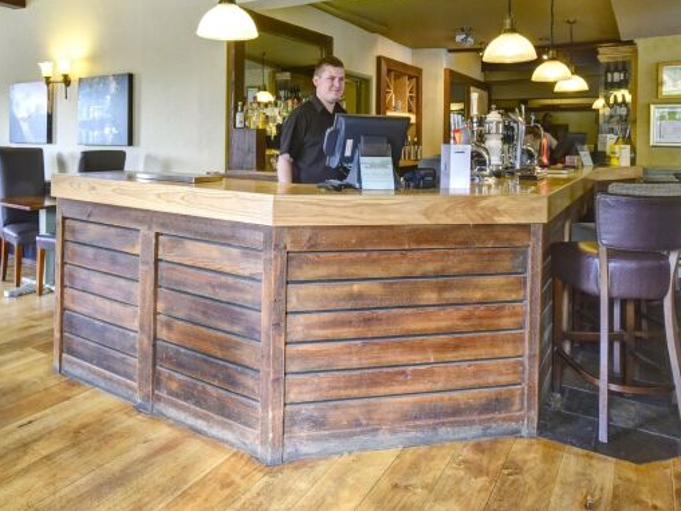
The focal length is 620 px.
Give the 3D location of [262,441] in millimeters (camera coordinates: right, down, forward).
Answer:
(-299, 709, 2349)

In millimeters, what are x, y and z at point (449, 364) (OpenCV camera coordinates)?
(442, 439, 2515)

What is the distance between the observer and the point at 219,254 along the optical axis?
7.99ft

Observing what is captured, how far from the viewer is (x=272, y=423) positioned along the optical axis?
234cm

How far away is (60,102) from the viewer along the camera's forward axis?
6.61 m

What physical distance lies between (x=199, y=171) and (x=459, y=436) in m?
3.69

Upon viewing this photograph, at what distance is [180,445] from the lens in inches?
97.3

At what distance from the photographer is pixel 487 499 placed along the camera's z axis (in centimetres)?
212

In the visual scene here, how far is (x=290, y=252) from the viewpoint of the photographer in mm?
2275

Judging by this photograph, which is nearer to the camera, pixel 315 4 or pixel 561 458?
pixel 561 458

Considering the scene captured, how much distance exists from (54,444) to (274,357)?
0.98 meters

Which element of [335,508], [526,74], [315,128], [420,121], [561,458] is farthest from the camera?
[526,74]

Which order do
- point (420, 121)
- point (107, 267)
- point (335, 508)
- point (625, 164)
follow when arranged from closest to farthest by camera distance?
point (335, 508), point (107, 267), point (625, 164), point (420, 121)

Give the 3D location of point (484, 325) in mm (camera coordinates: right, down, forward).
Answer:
(587, 284, 2537)

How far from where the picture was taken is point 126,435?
2.55 meters

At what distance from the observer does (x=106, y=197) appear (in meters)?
2.82

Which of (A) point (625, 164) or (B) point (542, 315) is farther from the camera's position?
(A) point (625, 164)

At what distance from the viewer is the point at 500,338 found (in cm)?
257

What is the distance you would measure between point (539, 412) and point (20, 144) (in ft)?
21.8

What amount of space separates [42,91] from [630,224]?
6.30 m

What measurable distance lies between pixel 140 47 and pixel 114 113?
682 millimetres

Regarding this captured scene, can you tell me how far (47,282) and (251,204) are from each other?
3.67 metres

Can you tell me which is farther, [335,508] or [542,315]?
[542,315]
